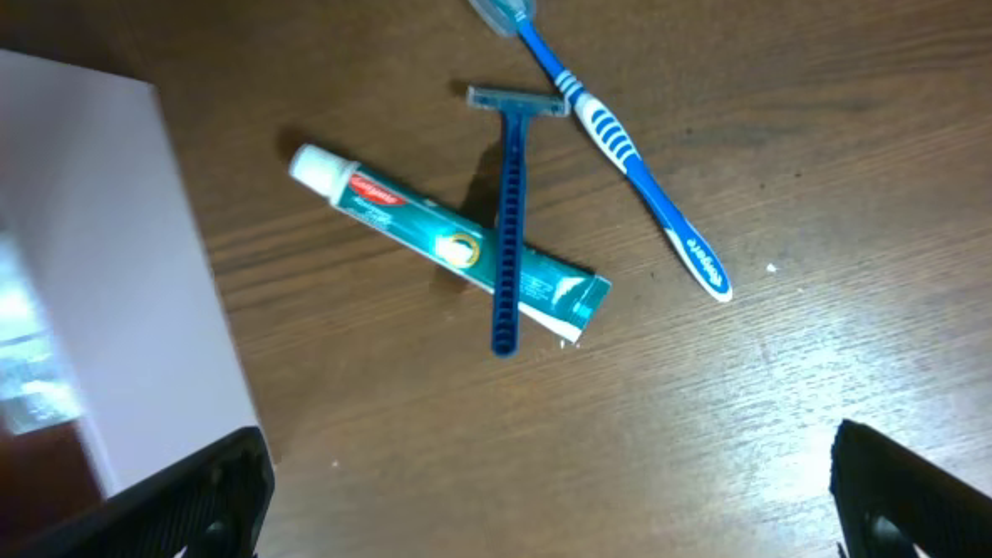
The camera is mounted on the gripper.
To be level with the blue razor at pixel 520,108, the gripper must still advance 16.7 cm.
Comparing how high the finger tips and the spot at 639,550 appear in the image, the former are higher.
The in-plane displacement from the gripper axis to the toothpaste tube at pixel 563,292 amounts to 1.4 cm right and 4.6 cm down.
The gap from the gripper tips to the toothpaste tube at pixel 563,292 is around 15.6 cm.
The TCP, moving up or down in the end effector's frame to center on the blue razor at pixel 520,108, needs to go 3.3 cm up.
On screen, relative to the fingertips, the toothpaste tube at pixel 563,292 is higher.
